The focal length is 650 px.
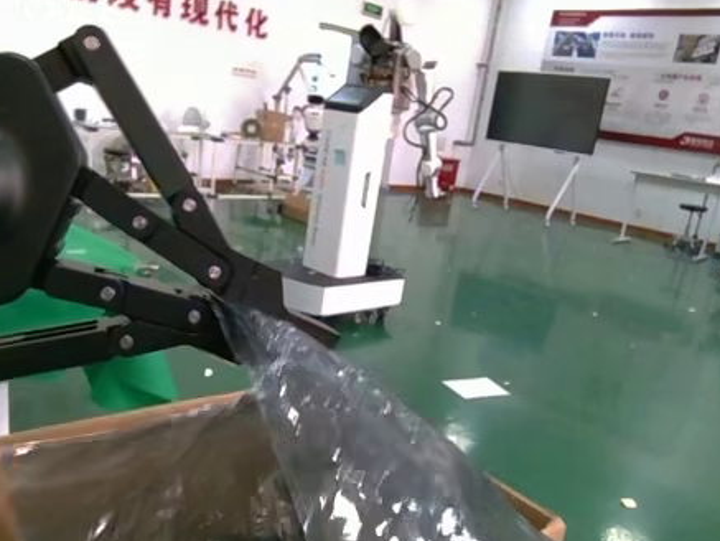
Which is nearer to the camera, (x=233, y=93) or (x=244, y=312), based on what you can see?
(x=244, y=312)

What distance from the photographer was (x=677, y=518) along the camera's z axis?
81.62 inches

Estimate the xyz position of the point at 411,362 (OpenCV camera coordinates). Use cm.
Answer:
(23.5, 42.9, 300.9)

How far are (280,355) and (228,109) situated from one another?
254.48 inches

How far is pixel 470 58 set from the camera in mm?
7527

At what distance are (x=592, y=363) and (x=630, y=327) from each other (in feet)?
2.670

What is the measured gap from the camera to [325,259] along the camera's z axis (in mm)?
3289

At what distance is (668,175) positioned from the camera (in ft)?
20.467

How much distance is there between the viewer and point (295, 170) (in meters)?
6.194

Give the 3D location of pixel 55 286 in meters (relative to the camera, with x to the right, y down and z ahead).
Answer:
(-0.089, 0.005, 0.185)

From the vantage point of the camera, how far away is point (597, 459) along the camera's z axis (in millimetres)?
2369

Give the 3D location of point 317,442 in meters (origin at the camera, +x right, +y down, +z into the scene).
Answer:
(-0.011, 0.044, 0.162)

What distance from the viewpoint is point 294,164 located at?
6.209 metres

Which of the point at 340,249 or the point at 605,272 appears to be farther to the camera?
the point at 605,272

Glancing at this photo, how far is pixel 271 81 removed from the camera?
21.367 ft

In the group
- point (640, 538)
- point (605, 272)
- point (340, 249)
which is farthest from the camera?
point (605, 272)

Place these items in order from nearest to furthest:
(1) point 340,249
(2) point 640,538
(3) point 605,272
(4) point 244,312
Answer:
(4) point 244,312 → (2) point 640,538 → (1) point 340,249 → (3) point 605,272

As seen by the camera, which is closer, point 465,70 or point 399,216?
point 399,216

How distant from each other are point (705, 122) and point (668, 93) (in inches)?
17.66

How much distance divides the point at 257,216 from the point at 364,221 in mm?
2542

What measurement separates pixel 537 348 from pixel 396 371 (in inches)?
37.34

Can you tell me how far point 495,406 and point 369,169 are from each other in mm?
1294

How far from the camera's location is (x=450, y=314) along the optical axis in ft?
12.280
